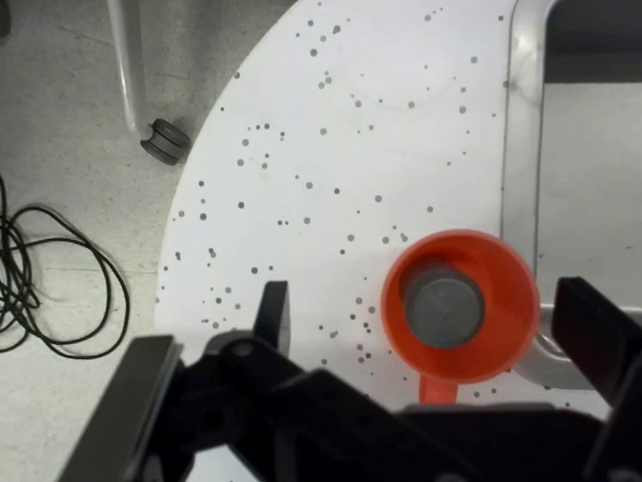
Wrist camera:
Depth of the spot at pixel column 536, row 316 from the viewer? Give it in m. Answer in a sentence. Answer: In this image, the depth of the spot at pixel column 536, row 316 is roughly 0.176 m.
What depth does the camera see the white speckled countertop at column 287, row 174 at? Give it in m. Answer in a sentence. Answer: The range from the camera to the white speckled countertop at column 287, row 174 is 0.232 m.
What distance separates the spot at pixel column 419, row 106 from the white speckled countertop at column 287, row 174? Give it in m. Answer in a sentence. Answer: The Euclidean distance from the spot at pixel column 419, row 106 to the white speckled countertop at column 287, row 174 measures 0.069 m.
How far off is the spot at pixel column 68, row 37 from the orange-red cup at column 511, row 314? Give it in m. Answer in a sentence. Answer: The distance from the orange-red cup at column 511, row 314 to the spot at pixel column 68, row 37 is 0.929 m.
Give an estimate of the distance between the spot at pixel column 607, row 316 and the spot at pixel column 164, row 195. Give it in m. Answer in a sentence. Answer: The Euclidean distance from the spot at pixel column 607, row 316 to the spot at pixel column 164, row 195 measures 0.810 m.
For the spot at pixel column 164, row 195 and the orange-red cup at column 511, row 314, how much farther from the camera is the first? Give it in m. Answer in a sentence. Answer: The depth offset of the spot at pixel column 164, row 195 relative to the orange-red cup at column 511, row 314 is 0.664 m.
